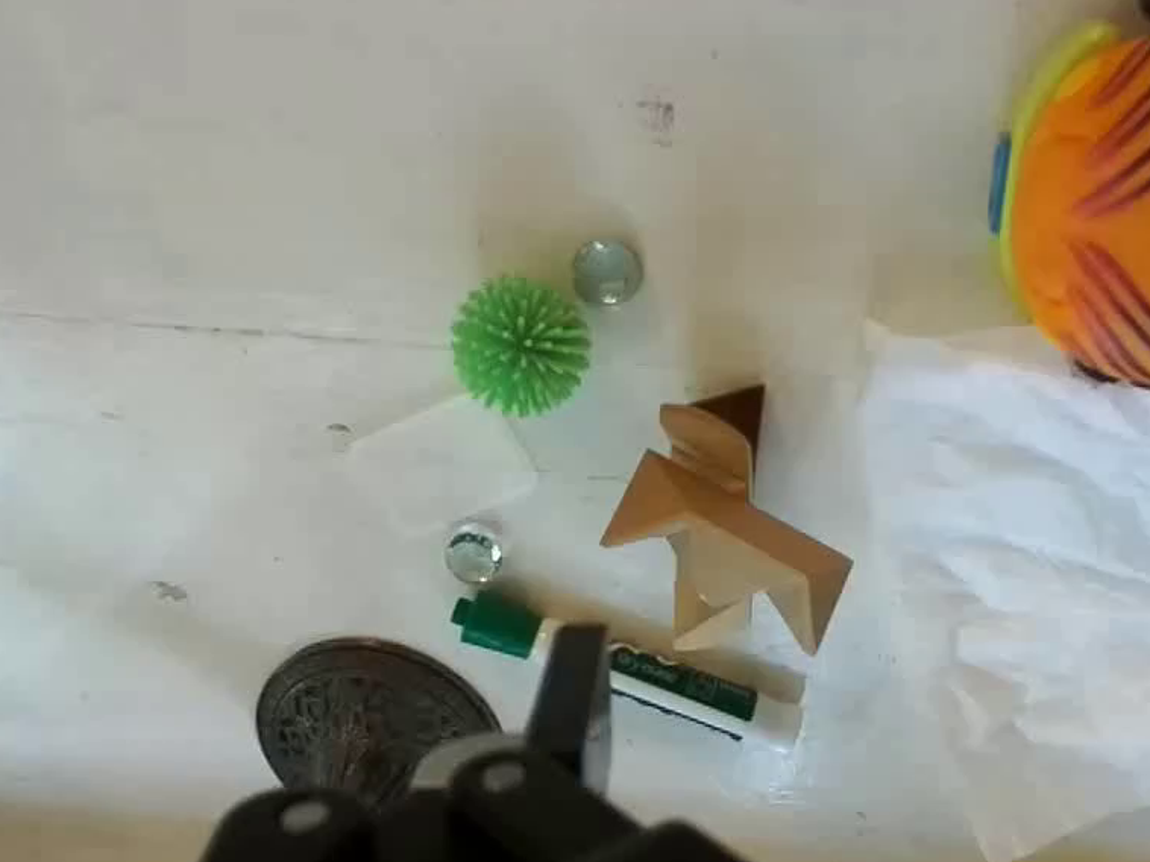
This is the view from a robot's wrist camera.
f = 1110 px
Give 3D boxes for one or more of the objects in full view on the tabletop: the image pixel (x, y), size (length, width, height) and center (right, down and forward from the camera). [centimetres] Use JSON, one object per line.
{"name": "green spiky ball", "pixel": [521, 346], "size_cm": [3.6, 3.2, 2.7], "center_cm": [-1.3, -2.6, 31.6]}

